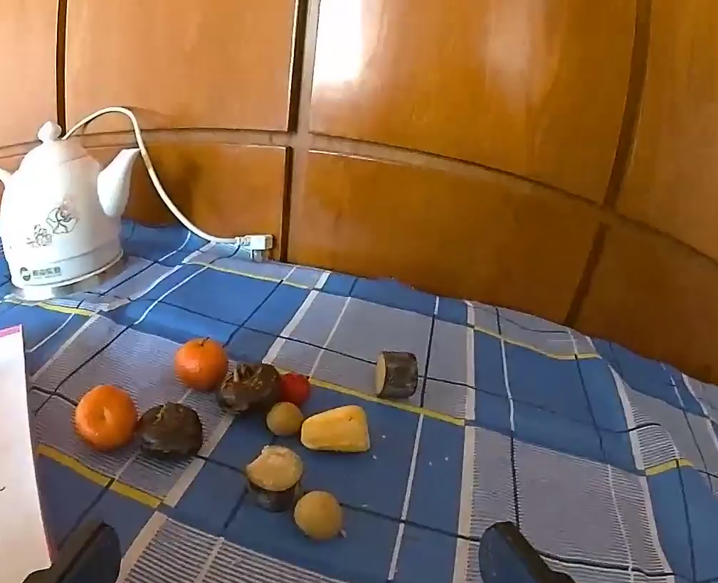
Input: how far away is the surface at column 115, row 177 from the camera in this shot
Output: Around 422 millimetres.
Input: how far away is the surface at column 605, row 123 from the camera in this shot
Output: Around 438 millimetres.
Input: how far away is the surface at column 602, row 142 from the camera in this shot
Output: Around 448 millimetres.
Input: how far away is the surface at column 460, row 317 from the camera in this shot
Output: Around 479 millimetres.
